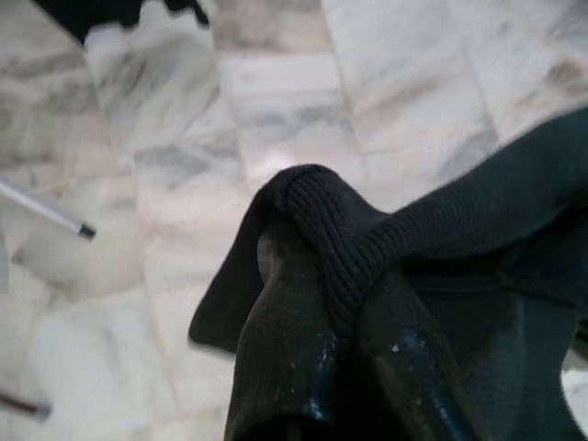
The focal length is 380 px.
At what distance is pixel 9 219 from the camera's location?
2.888 feet

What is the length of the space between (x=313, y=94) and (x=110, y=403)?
82.5cm

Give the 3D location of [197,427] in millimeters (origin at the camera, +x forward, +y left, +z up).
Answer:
(736, 197, -413)

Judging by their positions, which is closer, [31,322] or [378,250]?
[378,250]

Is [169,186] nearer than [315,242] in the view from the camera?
No

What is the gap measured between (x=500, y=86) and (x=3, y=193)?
3.681ft

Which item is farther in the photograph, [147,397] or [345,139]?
[345,139]

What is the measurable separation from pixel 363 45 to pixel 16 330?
105.8 cm

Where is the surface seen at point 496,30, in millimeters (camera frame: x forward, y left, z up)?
(940, -509, 484)

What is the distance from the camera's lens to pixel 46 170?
0.906 meters

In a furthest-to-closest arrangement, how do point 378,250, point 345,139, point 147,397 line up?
point 345,139, point 147,397, point 378,250

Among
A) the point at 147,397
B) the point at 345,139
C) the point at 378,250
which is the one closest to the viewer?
the point at 378,250

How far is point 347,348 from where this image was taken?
5.6 cm

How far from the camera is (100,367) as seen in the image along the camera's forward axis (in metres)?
0.781

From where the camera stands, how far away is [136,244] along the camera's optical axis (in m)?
0.841

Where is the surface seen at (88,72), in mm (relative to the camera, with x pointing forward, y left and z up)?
(983, 555, 395)

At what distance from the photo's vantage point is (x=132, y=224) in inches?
33.63

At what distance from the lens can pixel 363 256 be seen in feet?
0.208

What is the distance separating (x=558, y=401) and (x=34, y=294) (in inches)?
38.73

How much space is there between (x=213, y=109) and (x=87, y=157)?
0.330m

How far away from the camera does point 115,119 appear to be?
0.934 m

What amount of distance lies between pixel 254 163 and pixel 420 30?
0.552 meters

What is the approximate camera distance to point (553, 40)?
924mm
